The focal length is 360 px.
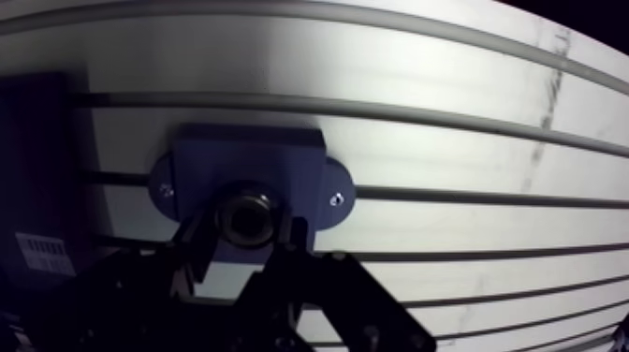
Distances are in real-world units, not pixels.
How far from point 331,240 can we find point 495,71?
0.476 feet

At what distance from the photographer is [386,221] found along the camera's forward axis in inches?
8.82

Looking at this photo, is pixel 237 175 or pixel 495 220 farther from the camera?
pixel 495 220

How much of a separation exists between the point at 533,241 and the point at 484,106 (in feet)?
0.430

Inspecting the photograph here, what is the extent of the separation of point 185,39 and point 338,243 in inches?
6.02

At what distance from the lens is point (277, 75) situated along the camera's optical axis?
0.575ft

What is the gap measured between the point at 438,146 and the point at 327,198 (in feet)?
0.238

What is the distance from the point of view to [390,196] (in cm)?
21.9

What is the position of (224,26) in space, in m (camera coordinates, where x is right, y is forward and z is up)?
(-0.043, 0.161, 0.078)

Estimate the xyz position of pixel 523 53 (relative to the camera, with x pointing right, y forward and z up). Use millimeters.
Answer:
(130, 180, 80)

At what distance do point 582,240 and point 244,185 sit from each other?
0.293 metres

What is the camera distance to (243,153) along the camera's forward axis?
6.71 inches

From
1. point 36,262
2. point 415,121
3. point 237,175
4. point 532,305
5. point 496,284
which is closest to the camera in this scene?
point 237,175

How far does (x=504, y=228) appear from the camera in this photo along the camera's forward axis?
23.6 centimetres

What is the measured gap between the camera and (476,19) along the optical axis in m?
0.165

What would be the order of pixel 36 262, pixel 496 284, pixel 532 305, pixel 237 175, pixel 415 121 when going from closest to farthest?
pixel 237 175 < pixel 415 121 < pixel 36 262 < pixel 496 284 < pixel 532 305

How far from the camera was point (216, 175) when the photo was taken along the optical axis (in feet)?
0.569

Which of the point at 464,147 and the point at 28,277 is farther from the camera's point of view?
the point at 28,277

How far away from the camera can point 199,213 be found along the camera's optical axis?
0.528 feet

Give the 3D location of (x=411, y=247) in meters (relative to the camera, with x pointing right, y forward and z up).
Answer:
(0.068, 0.236, -0.042)

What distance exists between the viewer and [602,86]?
18.4cm

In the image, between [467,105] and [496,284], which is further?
[496,284]

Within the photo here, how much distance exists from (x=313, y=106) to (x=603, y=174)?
24.1cm
